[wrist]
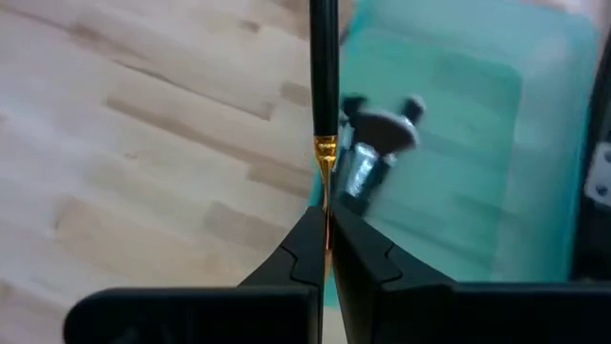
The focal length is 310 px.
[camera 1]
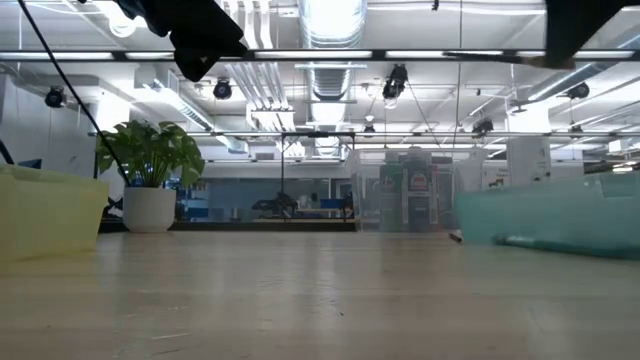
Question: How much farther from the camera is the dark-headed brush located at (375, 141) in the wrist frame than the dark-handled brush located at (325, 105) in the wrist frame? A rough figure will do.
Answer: around 7 inches

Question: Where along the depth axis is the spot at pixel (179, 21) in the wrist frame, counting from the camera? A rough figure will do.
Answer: around 12 inches

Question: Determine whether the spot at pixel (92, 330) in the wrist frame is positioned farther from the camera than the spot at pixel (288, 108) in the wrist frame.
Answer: no

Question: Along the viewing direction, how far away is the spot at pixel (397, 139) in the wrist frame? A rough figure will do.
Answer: around 11 inches

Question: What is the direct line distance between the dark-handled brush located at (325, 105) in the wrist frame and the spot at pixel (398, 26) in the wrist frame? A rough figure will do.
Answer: around 10 inches

